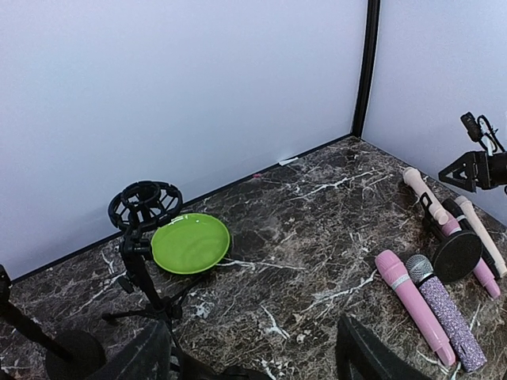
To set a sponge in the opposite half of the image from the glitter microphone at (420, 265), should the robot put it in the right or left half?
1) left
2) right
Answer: 1
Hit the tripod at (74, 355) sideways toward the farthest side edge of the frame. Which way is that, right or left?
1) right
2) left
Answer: 1
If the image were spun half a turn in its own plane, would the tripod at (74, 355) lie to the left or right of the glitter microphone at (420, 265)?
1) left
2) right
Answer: 2
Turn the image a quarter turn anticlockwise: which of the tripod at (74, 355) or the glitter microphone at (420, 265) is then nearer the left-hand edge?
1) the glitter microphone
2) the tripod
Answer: 1
